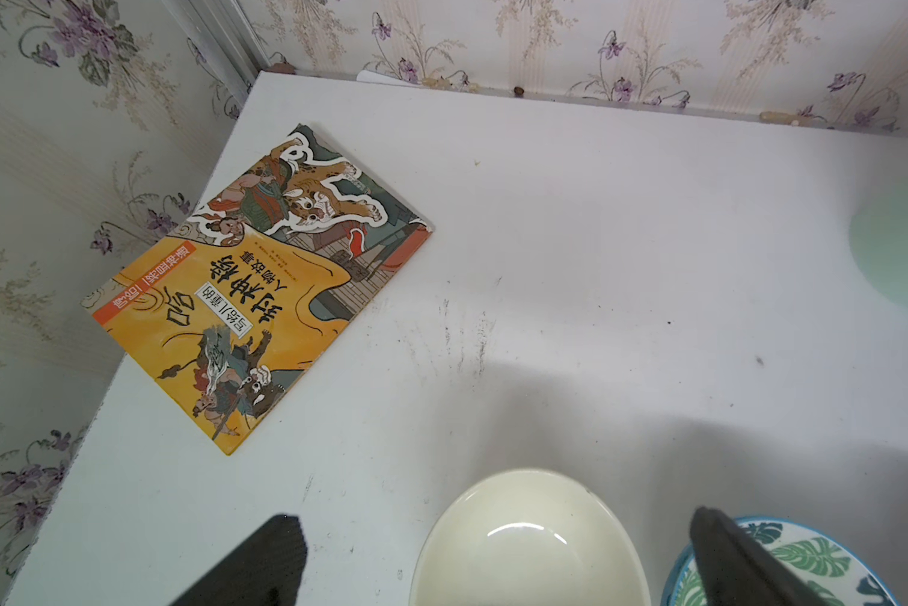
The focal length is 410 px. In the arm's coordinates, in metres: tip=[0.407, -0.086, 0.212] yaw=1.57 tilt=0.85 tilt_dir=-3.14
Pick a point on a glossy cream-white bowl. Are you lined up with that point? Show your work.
Glossy cream-white bowl: at (531, 590)
Where the gripper would land if lowered straight down: (501, 500)
Offset right in the image ~ 0.017 m
Offset up in the image ~ -0.046 m
Image right, in the arm's axes = (cos(yaw), sin(yaw)) = (cos(1.57), sin(1.57)) = (0.001, 1.000)
Image up, in the arm's axes = (-sin(yaw), cos(yaw)) = (-1.000, 0.001)
Move = offset right * image right + offset up * image up = 0.017 * (0.001, 1.000) + (-0.046) * (-1.000, 0.001) = (0.046, 0.017) m
Goal = tip + move = (0.407, -0.086) + (0.046, 0.017) = (0.453, -0.069) m
Length of the move = sqrt(0.046**2 + 0.017**2) = 0.049 m
Lined up (within 0.02 m)? 0.049 >= 0.02, so no
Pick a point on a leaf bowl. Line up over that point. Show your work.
Leaf bowl: at (812, 555)
Where the gripper would land if lowered straight down: (501, 500)
Offset right in the image ~ 0.166 m
Offset up in the image ~ -0.026 m
Image right, in the arm's axes = (cos(yaw), sin(yaw)) = (cos(1.57), sin(1.57)) = (0.001, 1.000)
Image up, in the arm's axes = (-sin(yaw), cos(yaw)) = (-1.000, 0.001)
Move = offset right * image right + offset up * image up = 0.166 * (0.001, 1.000) + (-0.026) * (-1.000, 0.001) = (0.026, 0.166) m
Goal = tip + move = (0.407, -0.086) + (0.026, 0.166) = (0.433, 0.080) m
Length of the move = sqrt(0.026**2 + 0.166**2) = 0.168 m
Lined up before moving (within 0.02 m)? 0.168 >= 0.02, so no
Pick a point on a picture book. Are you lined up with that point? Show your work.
Picture book: at (234, 302)
Where the gripper would land if lowered straight down: (501, 500)
Offset right in the image ~ -0.219 m
Offset up in the image ~ 0.138 m
Image right, in the arm's axes = (cos(yaw), sin(yaw)) = (cos(1.57), sin(1.57)) = (0.001, 1.000)
Image up, in the arm's axes = (-sin(yaw), cos(yaw)) = (-1.000, 0.001)
Move = offset right * image right + offset up * image up = -0.219 * (0.001, 1.000) + 0.138 * (-1.000, 0.001) = (-0.138, -0.219) m
Goal = tip + move = (0.407, -0.086) + (-0.138, -0.219) = (0.269, -0.305) m
Length of the move = sqrt((-0.138)**2 + (-0.219)**2) = 0.259 m
Lined up (within 0.02 m)? 0.259 >= 0.02, so no
